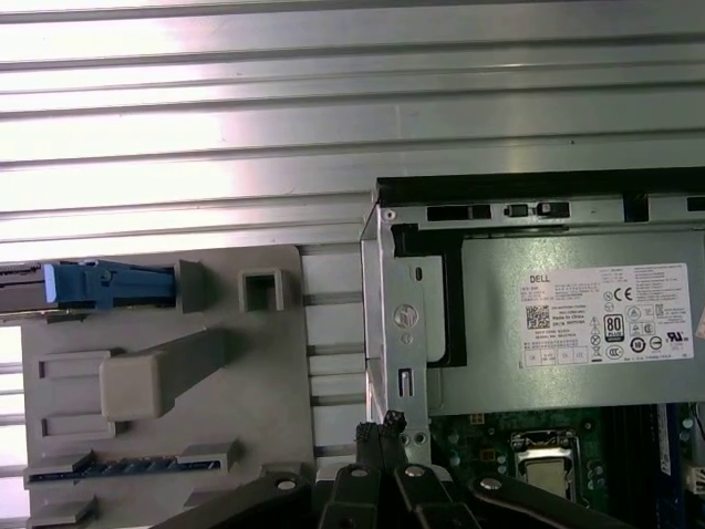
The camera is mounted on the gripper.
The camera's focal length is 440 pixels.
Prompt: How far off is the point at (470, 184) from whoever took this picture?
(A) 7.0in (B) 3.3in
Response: (A) 7.0in

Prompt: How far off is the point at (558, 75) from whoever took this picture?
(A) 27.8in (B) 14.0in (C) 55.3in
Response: (B) 14.0in

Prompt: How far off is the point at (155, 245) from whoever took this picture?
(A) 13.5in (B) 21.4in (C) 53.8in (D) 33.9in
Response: (A) 13.5in

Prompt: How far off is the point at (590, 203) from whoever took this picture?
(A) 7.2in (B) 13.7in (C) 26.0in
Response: (A) 7.2in

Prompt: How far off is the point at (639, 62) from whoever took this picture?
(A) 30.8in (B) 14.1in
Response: (B) 14.1in

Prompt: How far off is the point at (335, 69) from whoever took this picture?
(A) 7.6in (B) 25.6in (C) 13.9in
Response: (C) 13.9in

